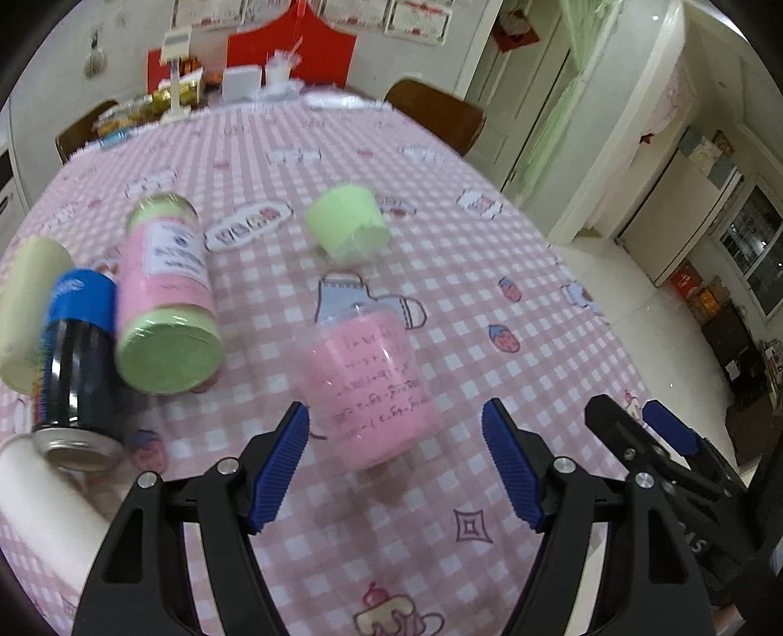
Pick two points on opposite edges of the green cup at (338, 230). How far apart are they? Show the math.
Real size ≈ 5.6 cm
Edges: (315, 242), (380, 211)
Size in the image = √((380 − 315)² + (242 − 211)²) = 72 px
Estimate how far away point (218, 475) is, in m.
0.067
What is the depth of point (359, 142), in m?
0.427
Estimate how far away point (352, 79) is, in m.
0.908
